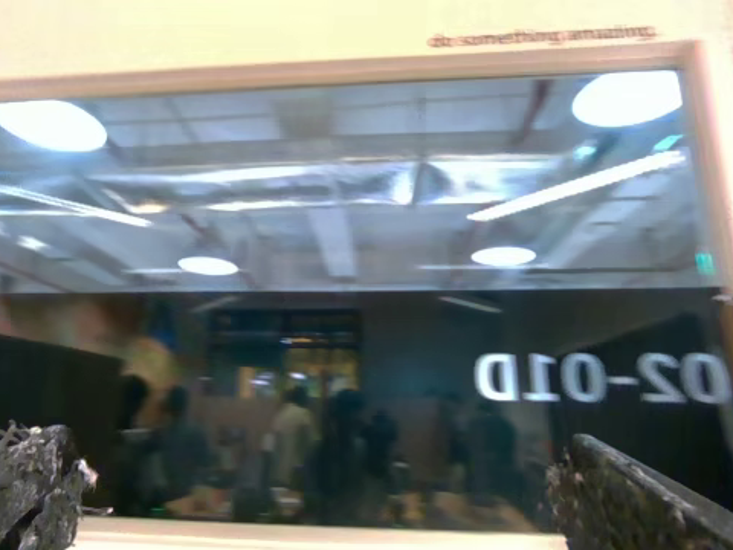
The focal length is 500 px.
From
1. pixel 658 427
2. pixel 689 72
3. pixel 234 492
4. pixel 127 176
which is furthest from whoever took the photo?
pixel 127 176

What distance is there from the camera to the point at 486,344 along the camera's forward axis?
3.348 feet

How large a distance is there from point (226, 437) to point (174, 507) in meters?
0.182

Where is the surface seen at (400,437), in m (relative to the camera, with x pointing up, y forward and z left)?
(-0.322, 0.990, -0.066)

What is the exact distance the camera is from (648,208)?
1.075 m

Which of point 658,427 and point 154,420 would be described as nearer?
point 658,427

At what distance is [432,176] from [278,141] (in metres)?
0.361

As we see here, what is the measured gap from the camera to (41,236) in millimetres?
1205

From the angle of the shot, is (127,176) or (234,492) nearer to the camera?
(234,492)

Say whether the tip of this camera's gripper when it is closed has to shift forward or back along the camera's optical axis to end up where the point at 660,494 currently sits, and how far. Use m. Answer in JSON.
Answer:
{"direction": "back", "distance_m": 0.021}

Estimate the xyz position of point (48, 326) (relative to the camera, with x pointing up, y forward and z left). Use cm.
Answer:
(-12.6, 115.1, 78.3)

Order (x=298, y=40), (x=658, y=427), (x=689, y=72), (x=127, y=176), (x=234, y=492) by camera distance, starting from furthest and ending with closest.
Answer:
(x=127, y=176)
(x=234, y=492)
(x=658, y=427)
(x=689, y=72)
(x=298, y=40)

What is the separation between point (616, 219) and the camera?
1.075 m

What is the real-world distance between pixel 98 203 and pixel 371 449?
0.897 meters

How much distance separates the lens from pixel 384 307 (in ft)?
3.547

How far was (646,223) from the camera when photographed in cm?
107.0

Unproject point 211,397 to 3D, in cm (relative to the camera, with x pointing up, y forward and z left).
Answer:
(-27.5, 108.4, 34.8)

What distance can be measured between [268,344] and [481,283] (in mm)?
486

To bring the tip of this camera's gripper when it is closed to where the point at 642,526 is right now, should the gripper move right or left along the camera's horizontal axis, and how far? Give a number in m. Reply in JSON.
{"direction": "right", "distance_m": 0.049}

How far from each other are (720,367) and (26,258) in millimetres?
1536

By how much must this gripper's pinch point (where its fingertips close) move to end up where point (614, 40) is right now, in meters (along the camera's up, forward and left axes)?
(0.389, 0.681, -0.381)

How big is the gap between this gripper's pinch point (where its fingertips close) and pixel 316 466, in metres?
0.978

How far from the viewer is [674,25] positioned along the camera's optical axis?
787 mm

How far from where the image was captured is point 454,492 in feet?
3.099

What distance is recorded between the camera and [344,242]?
3.755 ft

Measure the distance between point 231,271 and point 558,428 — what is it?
764mm

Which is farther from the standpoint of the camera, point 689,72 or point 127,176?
point 127,176
